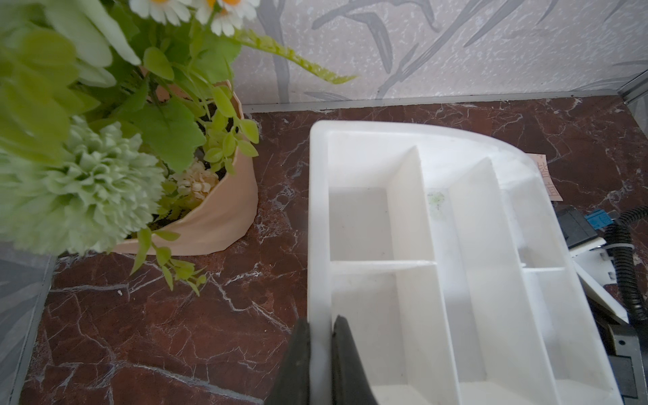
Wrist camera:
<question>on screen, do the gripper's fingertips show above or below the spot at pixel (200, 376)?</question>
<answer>Above.</answer>
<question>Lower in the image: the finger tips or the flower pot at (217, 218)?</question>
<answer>The finger tips.</answer>
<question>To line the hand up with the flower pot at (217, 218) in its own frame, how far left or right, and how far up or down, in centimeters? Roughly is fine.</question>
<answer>10 centimetres to the left / 3 centimetres down.</answer>
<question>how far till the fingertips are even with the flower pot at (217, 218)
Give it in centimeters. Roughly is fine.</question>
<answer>Roughly 13 centimetres.</answer>
